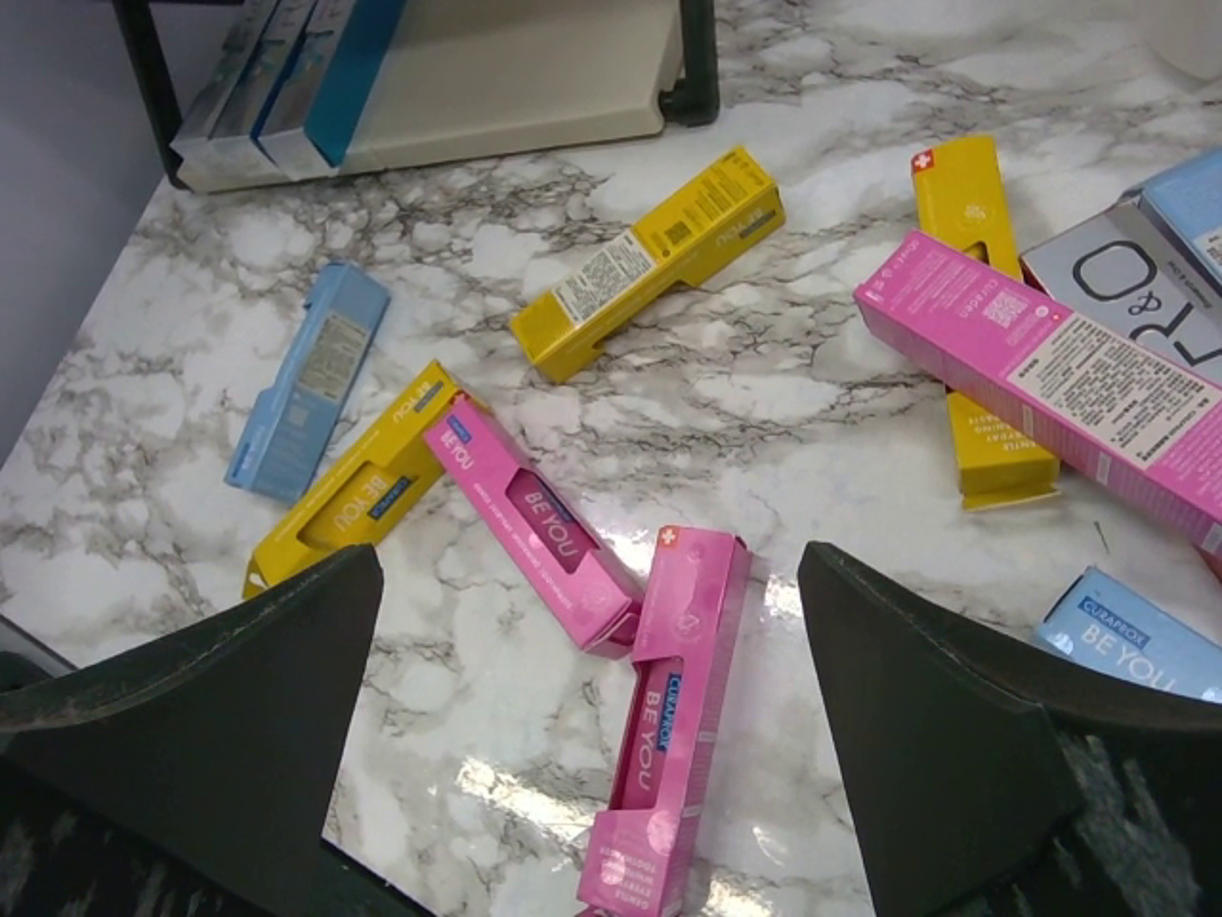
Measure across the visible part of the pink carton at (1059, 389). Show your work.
Real size ~ 4.4 cm
Edge pixels: (1030, 436), (1100, 327)
Apparent size = sqrt((1100 - 1030)**2 + (436 - 327)**2) = 130 px
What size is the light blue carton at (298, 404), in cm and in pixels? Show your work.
Real size ~ 15.6 cm
Edge pixels: (260, 493), (357, 270)
Apparent size = sqrt((357 - 260)**2 + (493 - 270)**2) = 243 px
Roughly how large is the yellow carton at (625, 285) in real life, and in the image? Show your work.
Real size ~ 15.5 cm
Edge pixels: (530, 357), (768, 178)
Apparent size = sqrt((768 - 530)**2 + (357 - 178)**2) = 298 px
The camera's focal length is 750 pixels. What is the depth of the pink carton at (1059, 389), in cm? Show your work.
Distance = focal length * real size / apparent size = 750 * 4.4 / 130 = 25.4 cm
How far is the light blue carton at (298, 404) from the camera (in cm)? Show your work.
Distance = focal length * real size / apparent size = 750 * 15.6 / 243 = 48.1 cm
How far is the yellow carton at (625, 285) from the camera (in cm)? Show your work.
Distance = focal length * real size / apparent size = 750 * 15.5 / 298 = 39.0 cm
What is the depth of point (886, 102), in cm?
41.3
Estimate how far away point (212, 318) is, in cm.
60.6
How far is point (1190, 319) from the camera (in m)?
0.273
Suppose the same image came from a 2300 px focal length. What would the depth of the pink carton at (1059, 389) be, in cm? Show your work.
Distance = focal length * real size / apparent size = 2300 * 4.4 / 130 = 77.8 cm
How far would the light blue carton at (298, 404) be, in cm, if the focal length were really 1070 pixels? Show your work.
Distance = focal length * real size / apparent size = 1070 * 15.6 / 243 = 68.7 cm
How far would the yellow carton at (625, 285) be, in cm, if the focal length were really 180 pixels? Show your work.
Distance = focal length * real size / apparent size = 180 * 15.5 / 298 = 9.4 cm
